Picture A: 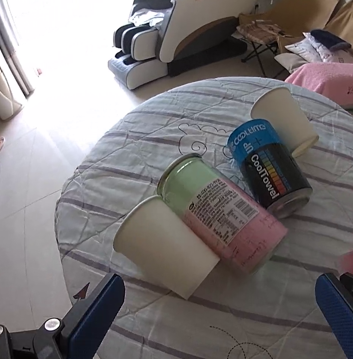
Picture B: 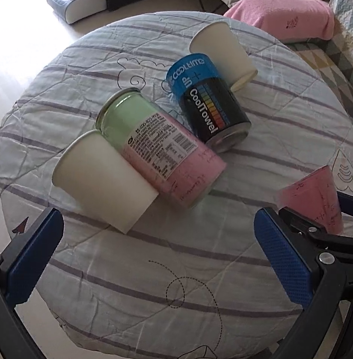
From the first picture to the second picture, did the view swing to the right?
Yes
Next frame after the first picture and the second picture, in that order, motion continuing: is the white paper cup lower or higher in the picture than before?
Higher
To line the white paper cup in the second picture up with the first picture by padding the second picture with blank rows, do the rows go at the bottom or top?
Top
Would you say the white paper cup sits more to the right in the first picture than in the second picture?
Yes
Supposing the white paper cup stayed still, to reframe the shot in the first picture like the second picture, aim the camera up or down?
Down
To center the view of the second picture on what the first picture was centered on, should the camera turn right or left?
Left
